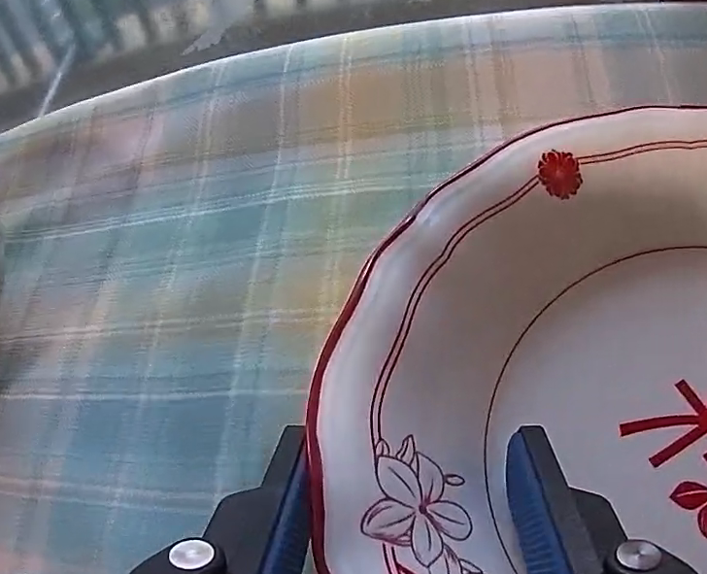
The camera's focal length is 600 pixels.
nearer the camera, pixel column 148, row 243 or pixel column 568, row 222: pixel column 568, row 222
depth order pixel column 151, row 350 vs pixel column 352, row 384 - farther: pixel column 151, row 350
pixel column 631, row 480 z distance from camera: 11 centimeters
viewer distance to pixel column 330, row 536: 9 centimeters
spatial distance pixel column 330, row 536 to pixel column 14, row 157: 25 centimeters
